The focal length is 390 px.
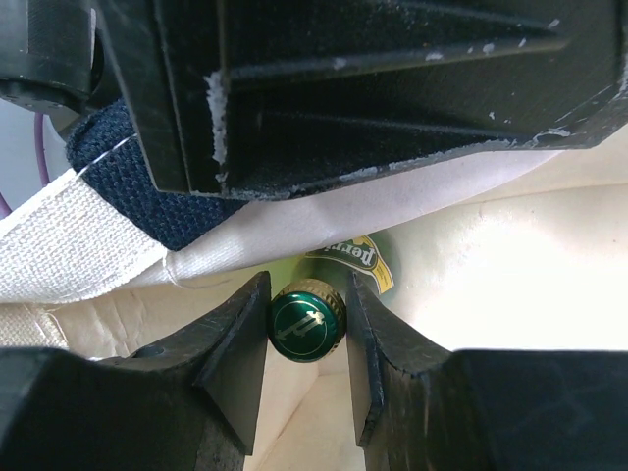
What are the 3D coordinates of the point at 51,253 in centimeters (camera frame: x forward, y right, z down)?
(8.1, -5.7, 0.4)

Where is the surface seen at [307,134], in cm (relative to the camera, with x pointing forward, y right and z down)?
(6.2, -0.2, -1.6)

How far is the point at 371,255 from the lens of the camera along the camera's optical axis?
8.18 inches

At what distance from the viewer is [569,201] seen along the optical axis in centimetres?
27.0

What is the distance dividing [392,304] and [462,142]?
253mm

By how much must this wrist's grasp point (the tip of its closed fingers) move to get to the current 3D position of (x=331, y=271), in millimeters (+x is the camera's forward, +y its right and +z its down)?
(31, 10, -1)

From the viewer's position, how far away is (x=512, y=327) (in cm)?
28.7

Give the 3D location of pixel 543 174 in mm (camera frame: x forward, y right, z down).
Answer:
(271, 157, -42)

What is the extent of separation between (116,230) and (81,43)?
0.734 feet

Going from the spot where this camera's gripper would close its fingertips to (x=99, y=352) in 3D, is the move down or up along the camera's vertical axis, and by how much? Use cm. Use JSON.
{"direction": "down", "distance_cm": 1.9}

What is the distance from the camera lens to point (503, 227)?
28.4 centimetres

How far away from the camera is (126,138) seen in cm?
7.2

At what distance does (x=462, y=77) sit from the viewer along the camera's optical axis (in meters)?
0.06

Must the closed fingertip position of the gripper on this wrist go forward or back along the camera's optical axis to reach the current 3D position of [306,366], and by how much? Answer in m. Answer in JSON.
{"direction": "forward", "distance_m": 0.141}

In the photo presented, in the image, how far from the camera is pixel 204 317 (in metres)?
0.10

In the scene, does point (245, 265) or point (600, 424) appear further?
point (245, 265)

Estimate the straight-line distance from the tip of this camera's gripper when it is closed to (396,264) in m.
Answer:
0.17

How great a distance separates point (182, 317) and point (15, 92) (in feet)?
0.62

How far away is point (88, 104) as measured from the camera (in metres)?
0.28

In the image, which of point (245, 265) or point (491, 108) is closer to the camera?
point (491, 108)

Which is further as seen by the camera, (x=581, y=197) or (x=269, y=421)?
(x=581, y=197)

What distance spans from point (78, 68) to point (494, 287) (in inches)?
12.68

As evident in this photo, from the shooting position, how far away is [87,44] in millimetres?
246

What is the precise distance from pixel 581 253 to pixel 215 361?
0.28 m

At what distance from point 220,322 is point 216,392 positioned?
0.80 inches

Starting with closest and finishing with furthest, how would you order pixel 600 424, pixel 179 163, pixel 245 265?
pixel 600 424, pixel 179 163, pixel 245 265

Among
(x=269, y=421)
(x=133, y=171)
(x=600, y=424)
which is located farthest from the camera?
(x=269, y=421)
